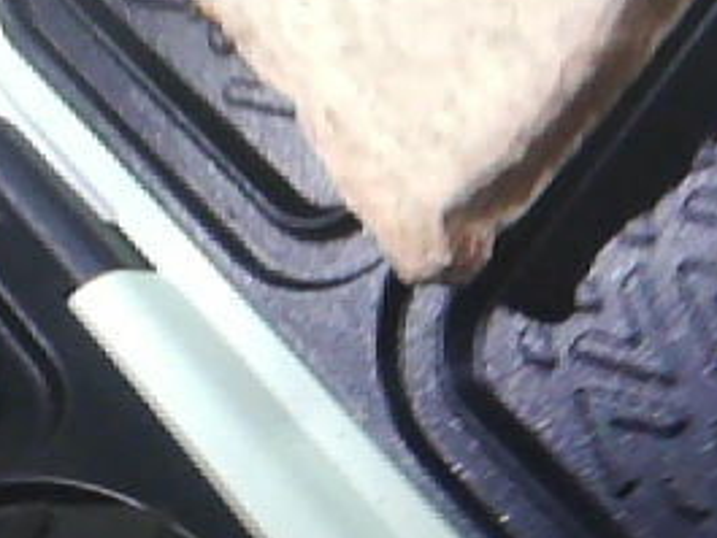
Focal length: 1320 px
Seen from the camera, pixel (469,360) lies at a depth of 212 millimetres.
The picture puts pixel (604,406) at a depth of 199 millimetres.
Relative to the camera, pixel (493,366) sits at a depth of 210 millimetres.
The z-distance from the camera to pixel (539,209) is 205 millimetres.
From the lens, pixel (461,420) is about 211 millimetres away.
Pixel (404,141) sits 199 millimetres from the camera.
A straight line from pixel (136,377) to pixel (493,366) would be 62 millimetres long.
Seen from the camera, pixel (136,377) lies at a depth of 227 millimetres.
